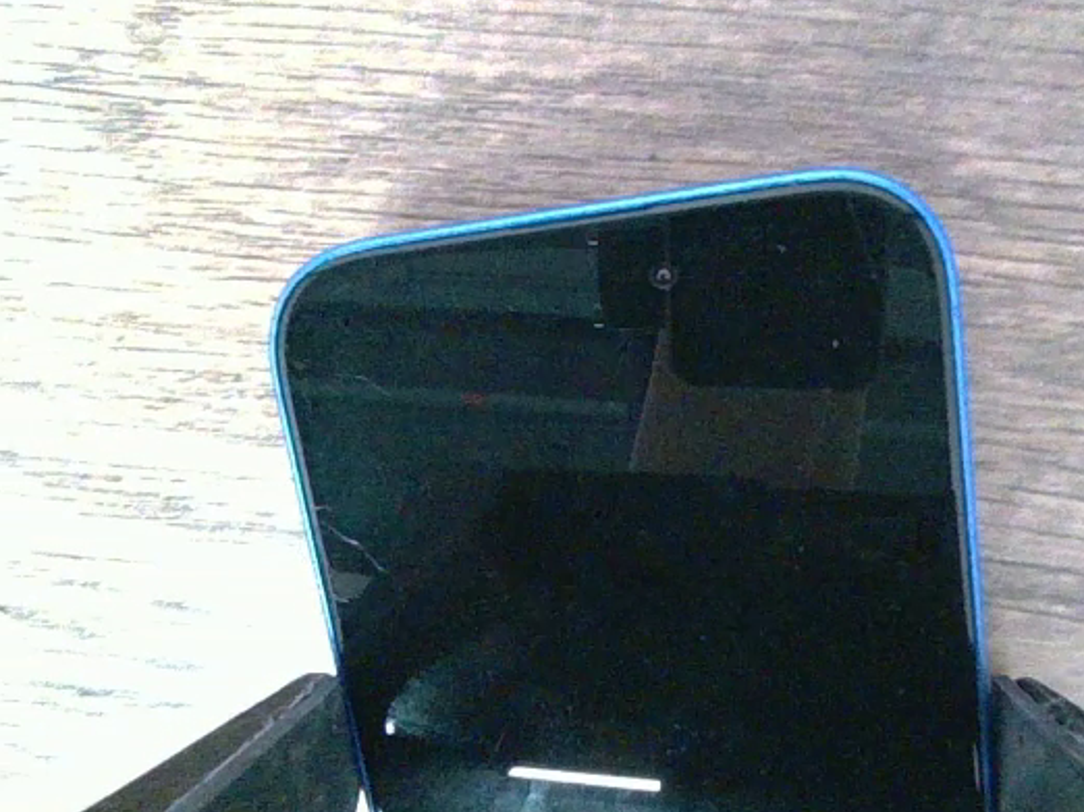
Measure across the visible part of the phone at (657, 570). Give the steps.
True size ~ 7.4 cm
Edges: (324, 598), (971, 544)
Size in pixels = sqrt((971 - 324)**2 + (598 - 544)**2) = 649 px
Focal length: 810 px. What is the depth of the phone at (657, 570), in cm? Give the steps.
Depth = focal length * true size / size in pixels = 810 * 7.4 / 649 = 9.2 cm
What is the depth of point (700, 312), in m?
0.086
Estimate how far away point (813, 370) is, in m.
0.086
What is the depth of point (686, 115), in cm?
9.0
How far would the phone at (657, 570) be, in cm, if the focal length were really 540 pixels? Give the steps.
Depth = focal length * true size / size in pixels = 540 * 7.4 / 649 = 6.2 cm
